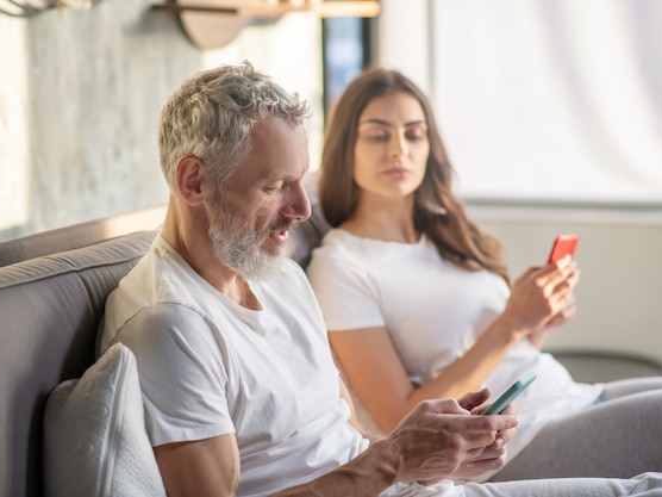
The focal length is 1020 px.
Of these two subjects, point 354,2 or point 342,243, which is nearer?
point 342,243

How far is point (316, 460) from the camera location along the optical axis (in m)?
1.62

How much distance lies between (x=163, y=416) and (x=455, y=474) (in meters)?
0.56

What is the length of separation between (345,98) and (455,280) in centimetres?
51

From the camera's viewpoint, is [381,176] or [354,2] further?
[354,2]

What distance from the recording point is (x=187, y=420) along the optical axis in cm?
138

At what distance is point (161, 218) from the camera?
2.04 meters

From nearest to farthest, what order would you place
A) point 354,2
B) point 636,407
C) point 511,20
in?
1. point 636,407
2. point 354,2
3. point 511,20

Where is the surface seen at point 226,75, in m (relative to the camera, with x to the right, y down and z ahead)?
(-0.16, -0.26, 1.54)

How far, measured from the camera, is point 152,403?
4.54 feet

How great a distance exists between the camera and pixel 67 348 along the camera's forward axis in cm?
148

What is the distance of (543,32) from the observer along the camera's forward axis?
375cm

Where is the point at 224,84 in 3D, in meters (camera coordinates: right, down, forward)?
(-0.16, -0.25, 1.53)

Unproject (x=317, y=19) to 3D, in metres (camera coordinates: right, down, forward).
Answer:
(-0.05, -0.81, 3.63)

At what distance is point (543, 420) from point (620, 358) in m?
1.48

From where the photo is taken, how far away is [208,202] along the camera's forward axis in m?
1.55

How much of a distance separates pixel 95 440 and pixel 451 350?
110 cm

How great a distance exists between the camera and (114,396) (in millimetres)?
1320

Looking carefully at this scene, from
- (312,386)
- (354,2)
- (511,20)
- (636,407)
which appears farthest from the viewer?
(511,20)

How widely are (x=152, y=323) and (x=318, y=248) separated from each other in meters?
0.90

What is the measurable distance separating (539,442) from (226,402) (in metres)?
0.89

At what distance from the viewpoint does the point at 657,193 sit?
146 inches

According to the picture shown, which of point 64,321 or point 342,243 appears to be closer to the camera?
point 64,321
